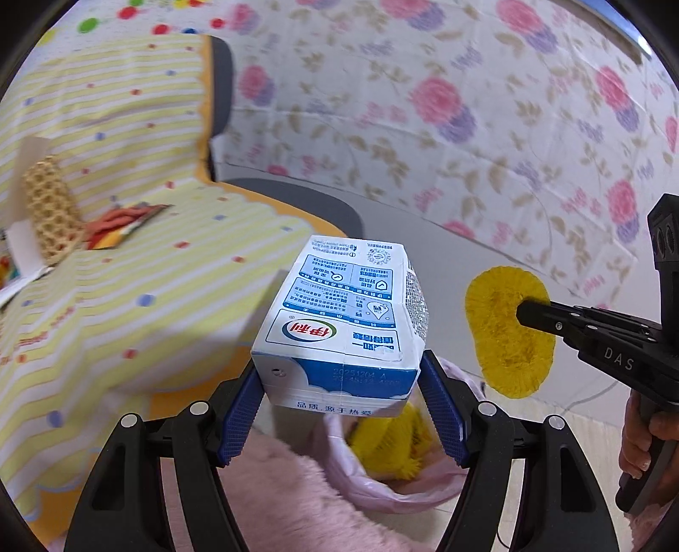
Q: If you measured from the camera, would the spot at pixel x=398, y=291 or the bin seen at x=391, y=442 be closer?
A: The spot at pixel x=398, y=291 is nearer.
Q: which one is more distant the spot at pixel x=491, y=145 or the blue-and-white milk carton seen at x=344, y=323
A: The spot at pixel x=491, y=145 is the farther one.
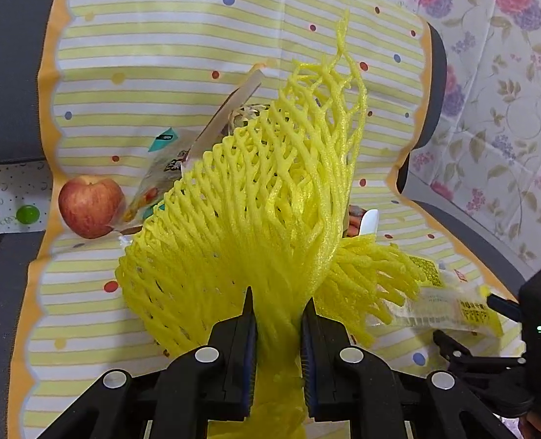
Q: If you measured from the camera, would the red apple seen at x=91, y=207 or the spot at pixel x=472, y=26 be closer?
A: The red apple seen at x=91, y=207 is nearer.
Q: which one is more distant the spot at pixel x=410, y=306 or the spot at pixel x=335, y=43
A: The spot at pixel x=335, y=43 is the farther one.
